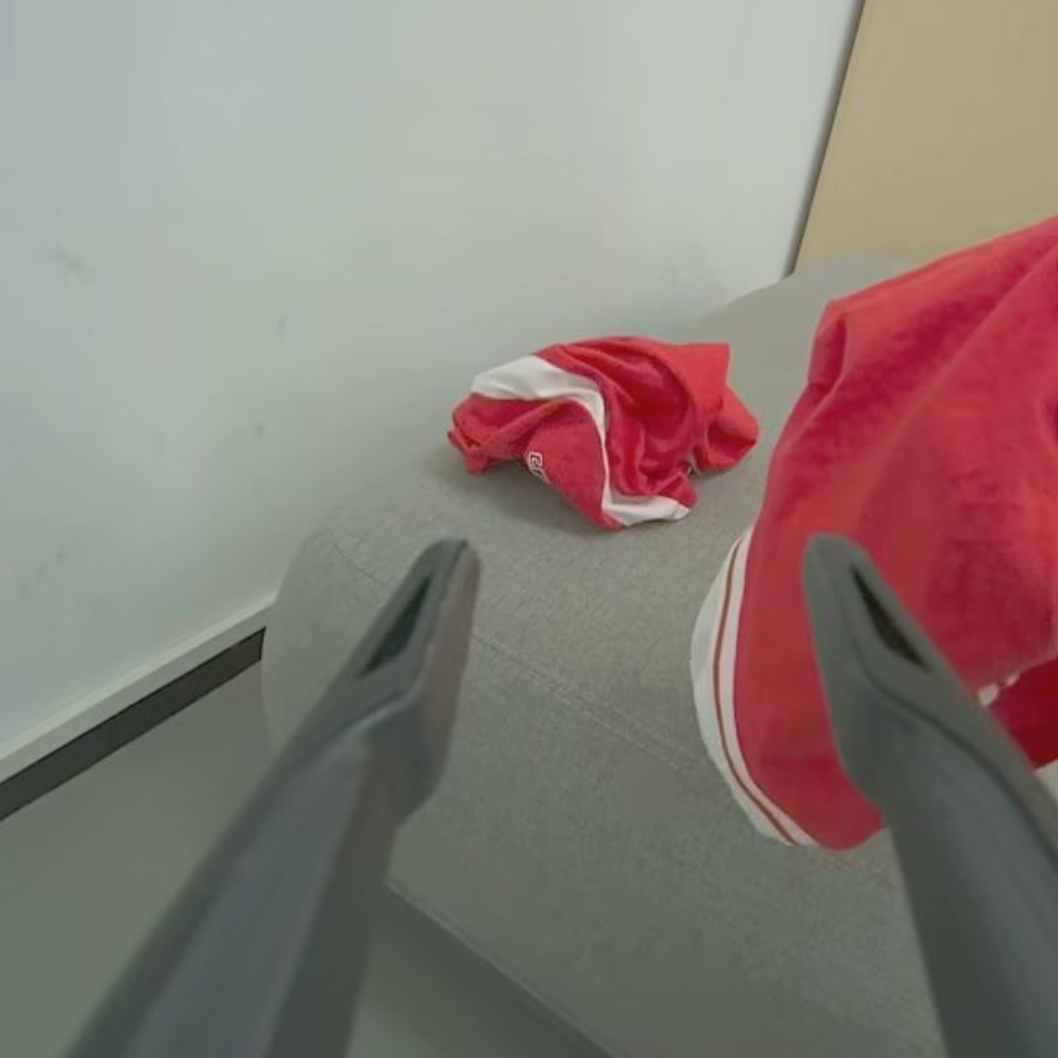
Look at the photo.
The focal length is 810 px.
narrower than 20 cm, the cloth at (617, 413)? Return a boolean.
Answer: True
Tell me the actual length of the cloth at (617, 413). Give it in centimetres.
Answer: A ruler laid along the cloth at (617, 413) would read about 19.4 cm.
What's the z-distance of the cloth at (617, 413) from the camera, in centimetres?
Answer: The z-distance from the camera to the cloth at (617, 413) is 50.3 cm.
